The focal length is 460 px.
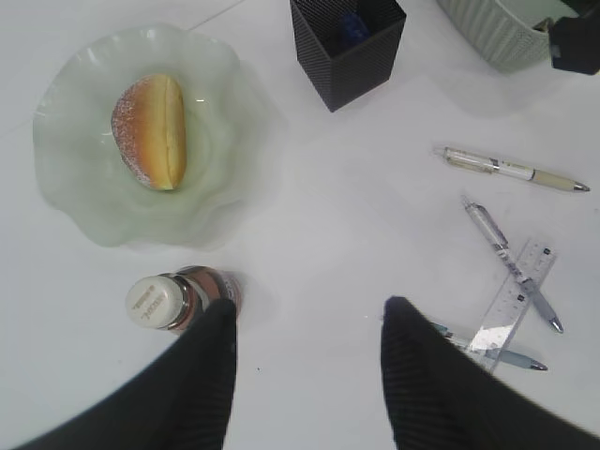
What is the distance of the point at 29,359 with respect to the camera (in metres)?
0.446

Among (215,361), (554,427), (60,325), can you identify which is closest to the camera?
(554,427)

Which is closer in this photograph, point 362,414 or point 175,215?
point 362,414

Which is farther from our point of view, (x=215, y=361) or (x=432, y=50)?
(x=432, y=50)

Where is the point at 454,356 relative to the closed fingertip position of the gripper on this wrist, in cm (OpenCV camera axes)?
(2.7, -0.4, -3.2)

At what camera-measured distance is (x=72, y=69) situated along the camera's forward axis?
1.448 ft

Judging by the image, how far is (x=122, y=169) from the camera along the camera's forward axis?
471mm

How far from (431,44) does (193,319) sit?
360 millimetres

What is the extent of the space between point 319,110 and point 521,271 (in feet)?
0.811

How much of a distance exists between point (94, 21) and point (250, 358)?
0.399m

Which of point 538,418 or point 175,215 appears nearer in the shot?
point 538,418

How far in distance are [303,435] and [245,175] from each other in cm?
24.4

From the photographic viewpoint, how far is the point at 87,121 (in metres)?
0.463

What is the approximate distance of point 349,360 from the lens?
1.396 ft

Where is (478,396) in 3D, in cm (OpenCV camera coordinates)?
(2.9, 3.0, 7.5)

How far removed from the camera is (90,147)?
0.465 meters

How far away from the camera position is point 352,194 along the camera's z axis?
17.92 inches

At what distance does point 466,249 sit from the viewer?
0.437 m

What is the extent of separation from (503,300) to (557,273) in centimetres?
5.7

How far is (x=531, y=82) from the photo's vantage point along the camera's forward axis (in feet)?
1.526

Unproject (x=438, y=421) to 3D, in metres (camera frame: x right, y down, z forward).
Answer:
(0.023, 0.035, 0.077)

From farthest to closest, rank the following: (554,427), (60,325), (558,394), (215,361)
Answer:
1. (60,325)
2. (558,394)
3. (215,361)
4. (554,427)

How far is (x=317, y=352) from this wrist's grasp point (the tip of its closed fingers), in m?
0.325

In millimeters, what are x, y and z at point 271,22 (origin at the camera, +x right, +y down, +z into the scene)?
(-32, -200, 498)

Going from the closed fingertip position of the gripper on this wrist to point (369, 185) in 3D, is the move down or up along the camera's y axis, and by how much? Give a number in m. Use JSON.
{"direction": "up", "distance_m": 0.056}

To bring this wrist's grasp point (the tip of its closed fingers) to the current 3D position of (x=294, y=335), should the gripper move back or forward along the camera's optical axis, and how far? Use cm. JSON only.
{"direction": "forward", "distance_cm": 31.2}

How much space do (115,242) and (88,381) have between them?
134 mm
